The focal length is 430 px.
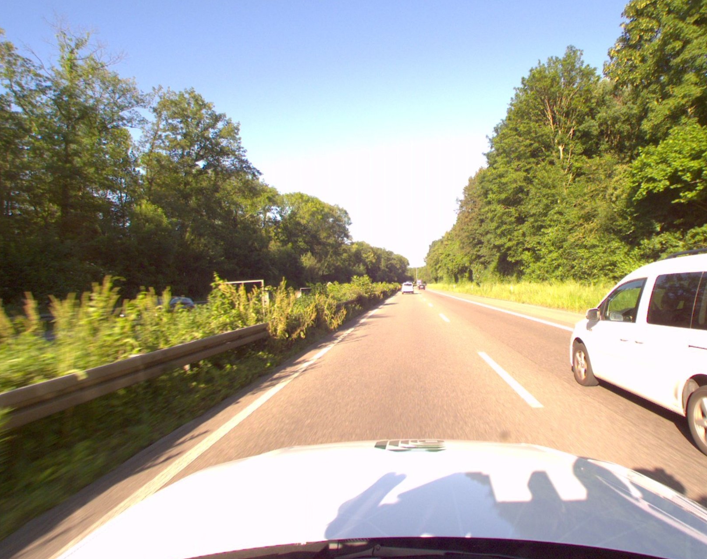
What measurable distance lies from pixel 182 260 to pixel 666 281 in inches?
1542

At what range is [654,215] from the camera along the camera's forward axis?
61.1 ft

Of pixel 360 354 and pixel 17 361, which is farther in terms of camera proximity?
pixel 360 354

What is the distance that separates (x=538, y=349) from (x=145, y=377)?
7.92 m

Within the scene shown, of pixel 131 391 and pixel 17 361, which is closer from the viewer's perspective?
pixel 131 391

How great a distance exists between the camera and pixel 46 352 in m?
5.15

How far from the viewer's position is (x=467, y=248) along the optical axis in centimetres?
7582

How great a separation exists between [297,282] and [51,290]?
166 feet

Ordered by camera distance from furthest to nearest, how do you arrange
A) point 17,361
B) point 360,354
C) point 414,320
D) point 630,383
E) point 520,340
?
point 414,320 → point 520,340 → point 360,354 → point 17,361 → point 630,383

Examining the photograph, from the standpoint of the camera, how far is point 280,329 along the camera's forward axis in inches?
373

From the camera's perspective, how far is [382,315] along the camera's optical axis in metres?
21.5

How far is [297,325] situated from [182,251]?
31942 mm

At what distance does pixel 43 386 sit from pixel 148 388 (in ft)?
6.18

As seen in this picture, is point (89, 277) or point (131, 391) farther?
point (89, 277)

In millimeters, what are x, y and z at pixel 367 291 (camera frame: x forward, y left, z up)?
(29323, -1077, -802)

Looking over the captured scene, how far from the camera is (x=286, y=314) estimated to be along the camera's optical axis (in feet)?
31.8

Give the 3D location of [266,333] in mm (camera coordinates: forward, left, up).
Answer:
(9374, 1801, -1135)

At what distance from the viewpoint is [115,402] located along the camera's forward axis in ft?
15.3

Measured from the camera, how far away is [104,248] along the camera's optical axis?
32048 mm

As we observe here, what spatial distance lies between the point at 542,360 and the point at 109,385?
707cm

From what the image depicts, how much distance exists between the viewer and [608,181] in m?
25.4

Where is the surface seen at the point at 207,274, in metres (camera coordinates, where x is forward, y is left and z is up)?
(43.56, 13.95, 0.45)

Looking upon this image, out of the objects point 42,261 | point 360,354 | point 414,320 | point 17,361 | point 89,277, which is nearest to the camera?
point 17,361
